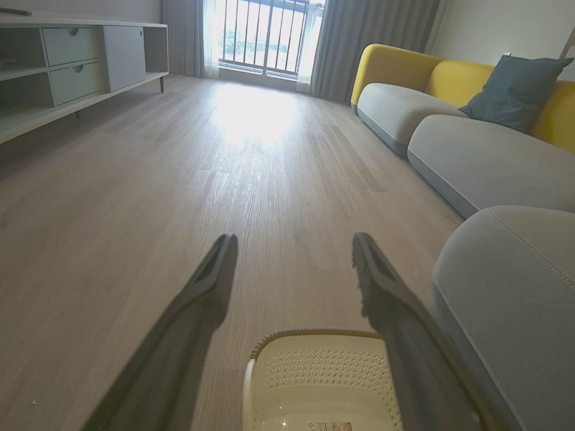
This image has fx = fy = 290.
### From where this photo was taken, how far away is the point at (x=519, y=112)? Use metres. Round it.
Roughly 1.5 meters

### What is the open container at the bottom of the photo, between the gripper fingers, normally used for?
It is normally used for holding or carrying small items.

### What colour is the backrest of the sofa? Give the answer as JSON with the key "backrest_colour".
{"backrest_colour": "yellow"}

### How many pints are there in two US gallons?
16 pints

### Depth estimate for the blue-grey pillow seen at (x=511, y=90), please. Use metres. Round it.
Roughly 1.5 meters

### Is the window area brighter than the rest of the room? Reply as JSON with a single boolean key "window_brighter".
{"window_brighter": true}

